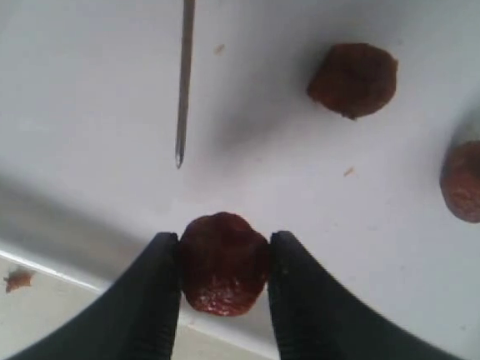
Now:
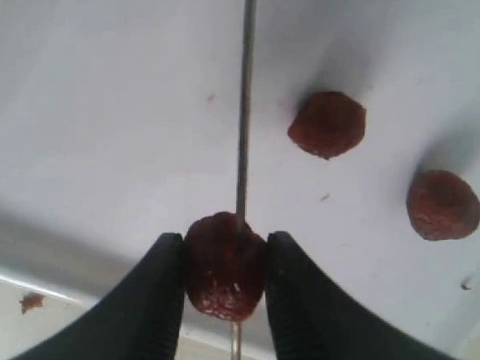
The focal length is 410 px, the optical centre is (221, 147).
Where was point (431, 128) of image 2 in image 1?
[468, 94]
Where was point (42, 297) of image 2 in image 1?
[31, 274]
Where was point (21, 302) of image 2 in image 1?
[5, 279]
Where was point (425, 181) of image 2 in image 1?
[461, 153]
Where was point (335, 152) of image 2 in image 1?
[362, 111]
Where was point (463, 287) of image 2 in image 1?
out of view
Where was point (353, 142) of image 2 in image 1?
[384, 99]
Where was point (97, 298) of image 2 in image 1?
[90, 277]
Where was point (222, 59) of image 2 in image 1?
[232, 4]
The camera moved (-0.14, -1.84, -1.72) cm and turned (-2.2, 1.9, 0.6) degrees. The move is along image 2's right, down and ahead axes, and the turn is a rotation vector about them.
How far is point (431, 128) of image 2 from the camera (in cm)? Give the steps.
Same point in image 1: (468, 94)
Lens distortion: small
Without the rotation = (468, 94) rotated by (2.2, -1.9, -0.6) degrees = (451, 77)
Shift in y = 77 - 128 = -51 px
Pixels from centre = 77 - 147 = -70 px
Depth = (focal length · move down - pixels from centre · move ahead) / shift = (410 · (-1.84) - (-70) · (-1.72)) / (-51) = (-754.4 - 120.4) / (-51) = -874.8 / (-51) = 17.2 cm
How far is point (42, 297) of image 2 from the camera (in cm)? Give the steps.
Same point in image 1: (31, 274)
Lens distortion: small
Without the rotation = (31, 274) rotated by (2.2, -1.9, -0.6) degrees = (18, 261)
Shift in y = 261 - 297 = -36 px
Pixels from centre = 261 - 147 = 114 px
Depth = (focal length · move down - pixels from centre · move ahead) / shift = (410 · (-1.84) - 114 · (-1.72)) / (-36) = (-754.4 - (-196.08)) / (-36) = -558.32 / (-36) = 15.5 cm
